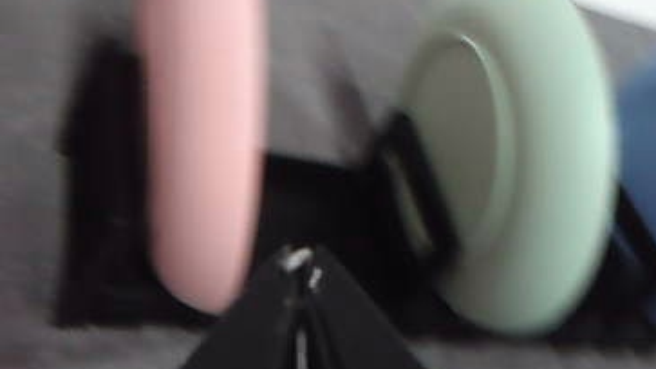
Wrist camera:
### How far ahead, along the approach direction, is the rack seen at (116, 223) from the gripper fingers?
0.190 metres

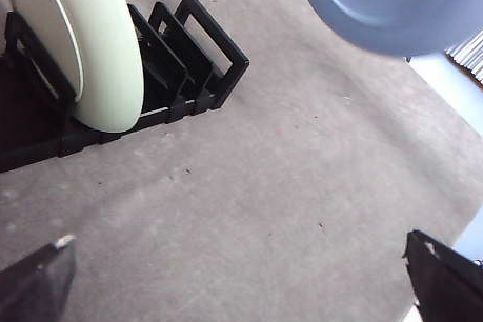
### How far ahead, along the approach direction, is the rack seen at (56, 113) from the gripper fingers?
0.297 metres

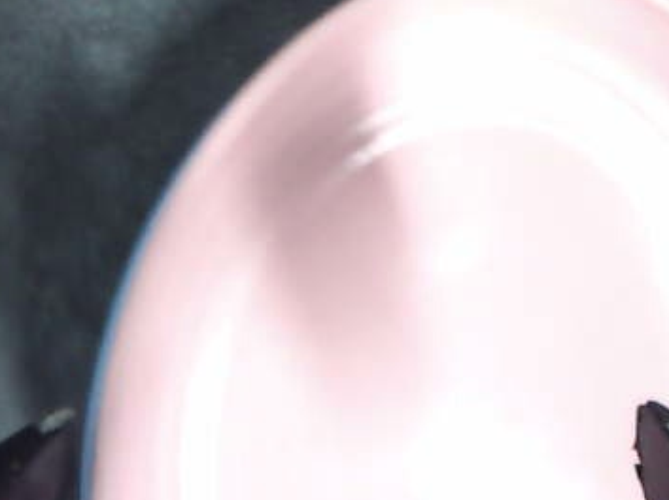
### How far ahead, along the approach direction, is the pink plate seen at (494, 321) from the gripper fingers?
0.077 metres

